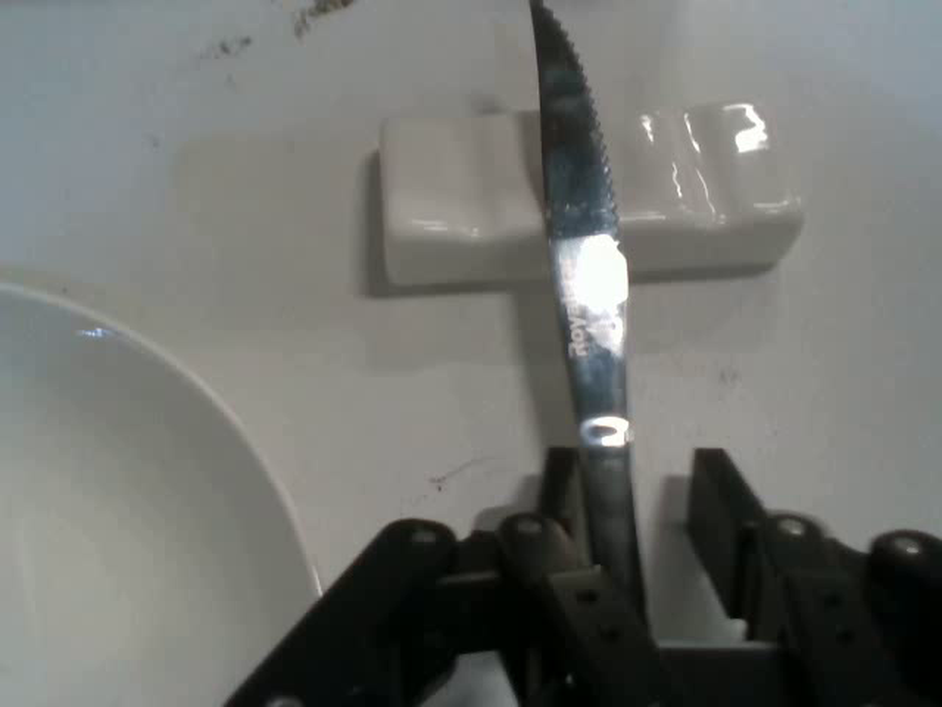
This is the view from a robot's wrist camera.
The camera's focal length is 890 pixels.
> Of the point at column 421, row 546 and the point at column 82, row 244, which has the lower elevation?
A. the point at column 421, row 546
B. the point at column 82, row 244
B
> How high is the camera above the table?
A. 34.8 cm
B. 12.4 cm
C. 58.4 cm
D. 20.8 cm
D
